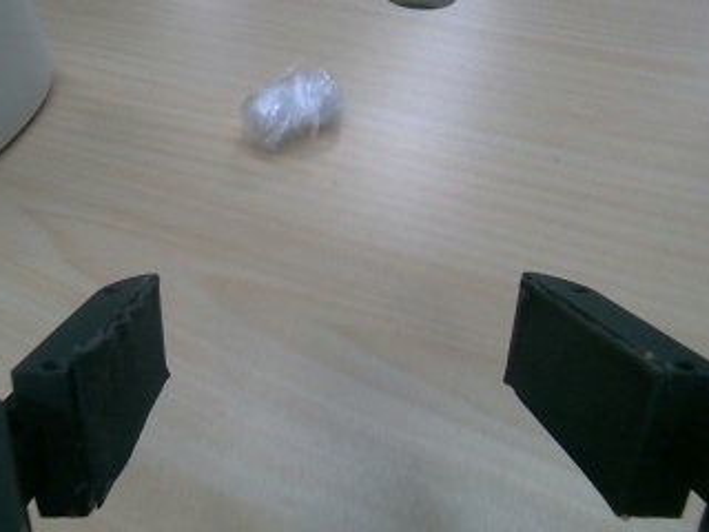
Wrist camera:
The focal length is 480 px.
will need to grip the ball, how wide is it
In centimetres, please. Round it. Format: JSON
=> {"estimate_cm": 3}
Estimate depth: the ball. In centimetres, please. Round it. Format: JSON
=> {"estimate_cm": 22}
How much does the ball measure along its longest side in centimetres? Round it. Format: JSON
=> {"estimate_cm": 5}
